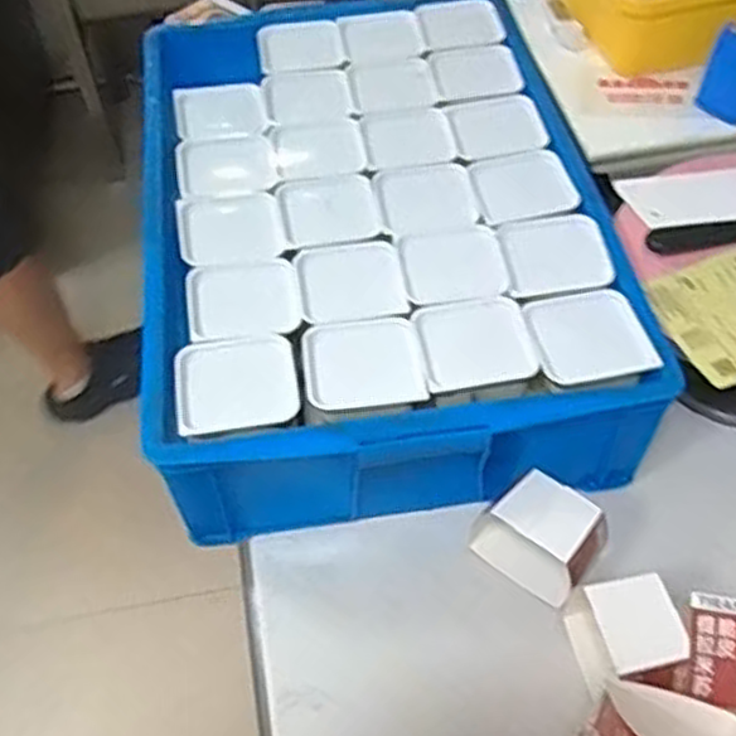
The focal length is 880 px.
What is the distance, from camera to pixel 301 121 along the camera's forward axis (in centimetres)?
94.1

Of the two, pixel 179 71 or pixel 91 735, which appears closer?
pixel 179 71

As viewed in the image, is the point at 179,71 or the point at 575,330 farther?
the point at 179,71

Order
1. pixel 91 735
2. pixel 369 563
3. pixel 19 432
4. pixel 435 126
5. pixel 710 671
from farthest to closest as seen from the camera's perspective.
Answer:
1. pixel 19 432
2. pixel 91 735
3. pixel 435 126
4. pixel 369 563
5. pixel 710 671

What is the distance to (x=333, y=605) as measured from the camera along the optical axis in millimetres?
745

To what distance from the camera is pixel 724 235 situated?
81.2 cm

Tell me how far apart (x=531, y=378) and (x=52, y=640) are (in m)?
1.286

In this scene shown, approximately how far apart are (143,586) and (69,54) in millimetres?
1444

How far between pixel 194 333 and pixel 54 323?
1.060 meters

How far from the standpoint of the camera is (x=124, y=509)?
178.9 cm

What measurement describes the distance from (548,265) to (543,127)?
20.2cm

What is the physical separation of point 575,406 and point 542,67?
47.0cm

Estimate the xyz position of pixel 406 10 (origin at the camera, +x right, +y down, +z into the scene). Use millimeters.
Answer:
(46, -426, 1073)

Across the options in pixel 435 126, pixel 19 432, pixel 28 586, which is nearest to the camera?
pixel 435 126

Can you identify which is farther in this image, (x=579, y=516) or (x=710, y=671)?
(x=579, y=516)

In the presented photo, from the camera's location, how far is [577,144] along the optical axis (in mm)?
899

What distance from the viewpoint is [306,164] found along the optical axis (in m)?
0.892

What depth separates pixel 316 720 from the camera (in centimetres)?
68.1

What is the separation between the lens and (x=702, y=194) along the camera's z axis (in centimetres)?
84.4

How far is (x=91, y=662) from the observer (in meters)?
1.591

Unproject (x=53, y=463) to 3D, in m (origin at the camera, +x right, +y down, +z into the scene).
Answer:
(-0.672, 0.204, 1.873)

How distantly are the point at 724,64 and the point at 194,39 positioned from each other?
1.924 ft

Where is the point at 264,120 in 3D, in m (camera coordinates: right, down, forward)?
(-0.110, -0.262, 0.950)
